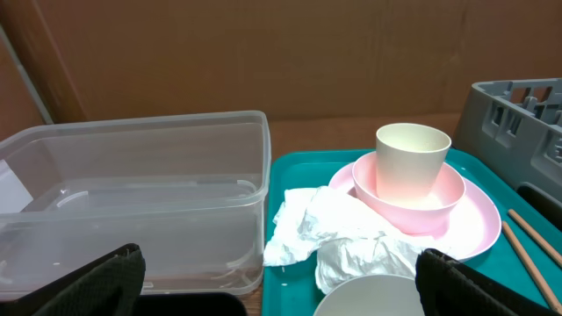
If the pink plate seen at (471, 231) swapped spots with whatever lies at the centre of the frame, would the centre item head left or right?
right

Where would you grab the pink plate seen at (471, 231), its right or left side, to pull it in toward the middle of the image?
left

